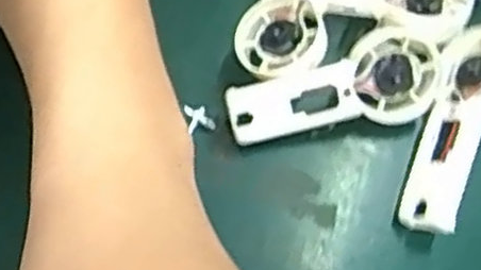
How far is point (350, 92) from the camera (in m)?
0.311
